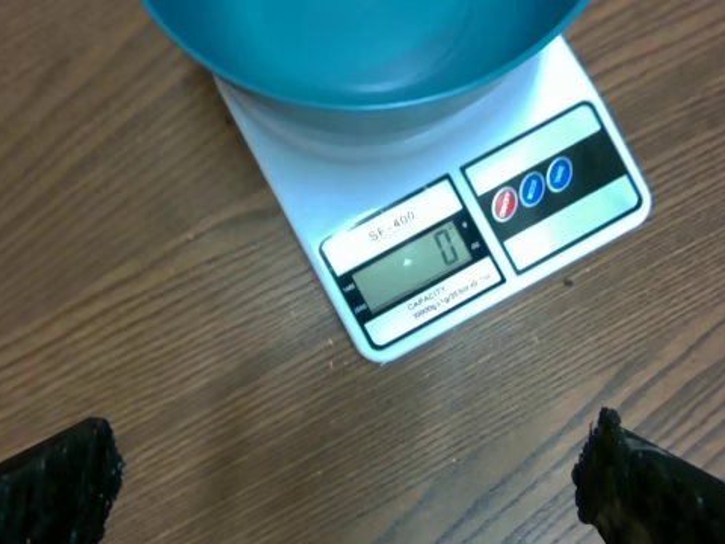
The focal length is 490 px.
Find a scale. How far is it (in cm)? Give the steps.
Pixel: (441, 210)
Opposite edges: (291, 227), (584, 72)
Size in the image = sqrt((584 - 291)^2 + (227 - 72)^2) = 331 px
Real size ≈ 15.3 cm
Depth = focal length * real size / size in the image = 490 * 15.3 / 331 = 22.6 cm
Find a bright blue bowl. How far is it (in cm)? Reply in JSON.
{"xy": [351, 55], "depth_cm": 21.6}
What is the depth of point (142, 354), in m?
0.244
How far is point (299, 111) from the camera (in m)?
0.157
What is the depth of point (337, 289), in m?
0.224
